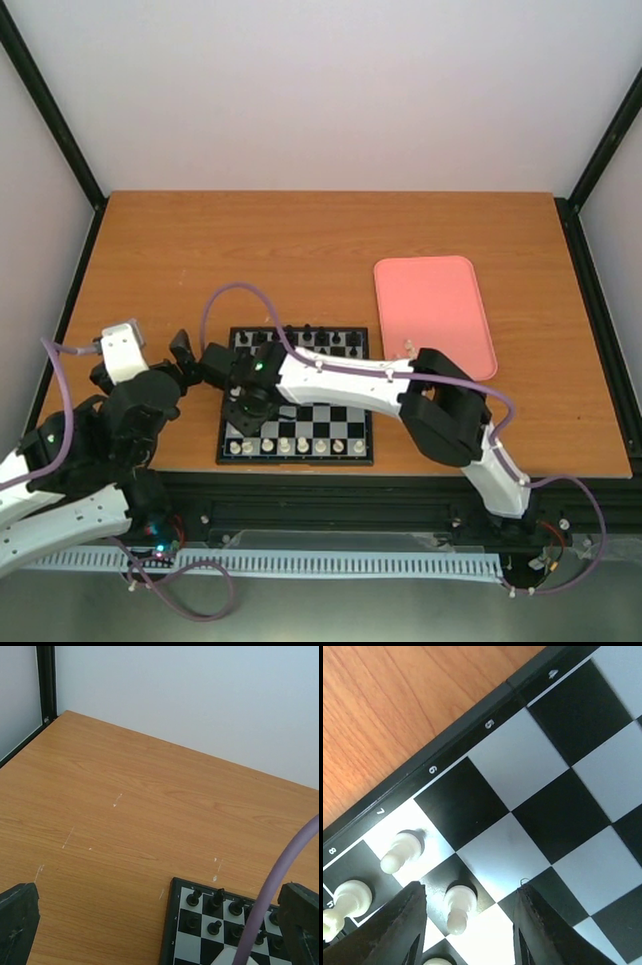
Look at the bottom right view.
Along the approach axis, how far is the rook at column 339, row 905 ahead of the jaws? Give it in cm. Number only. 1.0
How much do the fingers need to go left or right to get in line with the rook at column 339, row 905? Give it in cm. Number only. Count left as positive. +5.8
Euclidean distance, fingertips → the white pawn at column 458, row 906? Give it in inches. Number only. 0.8
